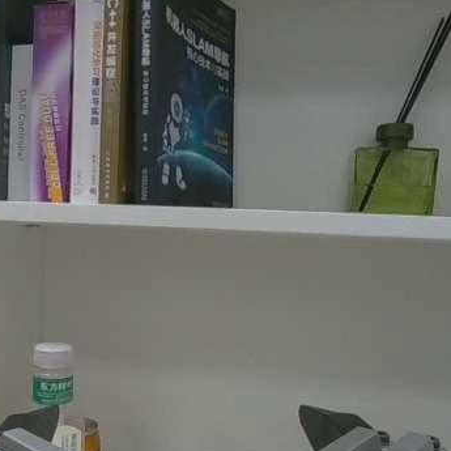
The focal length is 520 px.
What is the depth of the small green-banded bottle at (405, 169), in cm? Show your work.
Actual span ≈ 8.9 cm
Opposite edges: (355, 165), (437, 172)
Span in the image = √((437 - 355)² + (172 - 165)²) = 82 px
Distance = focal length × actual span / span in the image = 520 × 8.9 / 82 = 56.4 cm
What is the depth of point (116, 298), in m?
0.71
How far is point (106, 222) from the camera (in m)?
0.45
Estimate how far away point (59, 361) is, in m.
0.51
